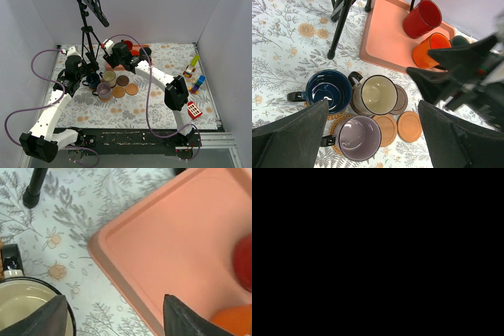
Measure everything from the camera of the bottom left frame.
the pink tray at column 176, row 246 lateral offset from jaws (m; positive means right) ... +0.073
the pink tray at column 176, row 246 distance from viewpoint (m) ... 0.354
